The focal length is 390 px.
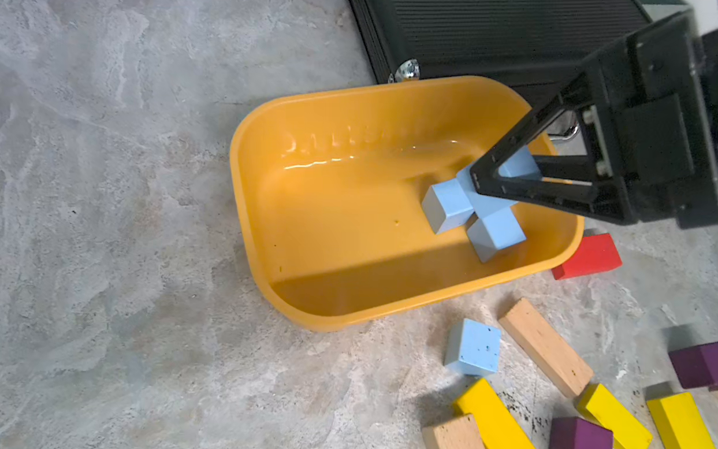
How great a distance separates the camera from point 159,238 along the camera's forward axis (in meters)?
0.303

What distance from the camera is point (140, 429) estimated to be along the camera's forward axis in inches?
9.66

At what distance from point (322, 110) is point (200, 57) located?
0.527ft

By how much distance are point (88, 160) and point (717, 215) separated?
393 millimetres

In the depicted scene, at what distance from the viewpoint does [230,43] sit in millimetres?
399

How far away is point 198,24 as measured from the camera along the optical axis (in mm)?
404

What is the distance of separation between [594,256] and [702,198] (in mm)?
223

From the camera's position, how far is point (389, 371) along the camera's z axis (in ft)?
0.923

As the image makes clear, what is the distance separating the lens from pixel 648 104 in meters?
0.132

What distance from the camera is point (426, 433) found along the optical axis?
25.5cm

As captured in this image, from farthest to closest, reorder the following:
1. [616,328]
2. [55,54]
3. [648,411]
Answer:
[55,54] → [616,328] → [648,411]

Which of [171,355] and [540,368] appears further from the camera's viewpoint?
[540,368]

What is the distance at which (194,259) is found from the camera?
0.980ft

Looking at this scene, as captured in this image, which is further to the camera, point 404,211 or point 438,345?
point 404,211

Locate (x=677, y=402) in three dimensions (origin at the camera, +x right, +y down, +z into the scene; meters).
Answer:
(0.247, 0.129, 0.285)

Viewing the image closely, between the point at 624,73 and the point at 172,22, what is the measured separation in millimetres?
403

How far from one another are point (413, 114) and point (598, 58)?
0.202 metres

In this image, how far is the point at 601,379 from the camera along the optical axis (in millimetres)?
300

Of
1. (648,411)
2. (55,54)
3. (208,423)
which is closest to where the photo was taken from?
(208,423)

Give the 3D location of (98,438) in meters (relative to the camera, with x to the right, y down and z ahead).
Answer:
(-0.163, 0.126, 0.241)

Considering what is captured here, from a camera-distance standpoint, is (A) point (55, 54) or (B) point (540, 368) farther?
(A) point (55, 54)

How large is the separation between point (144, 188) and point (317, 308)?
0.546ft

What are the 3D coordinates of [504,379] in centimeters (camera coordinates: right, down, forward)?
(11.3, 11.3, 29.0)
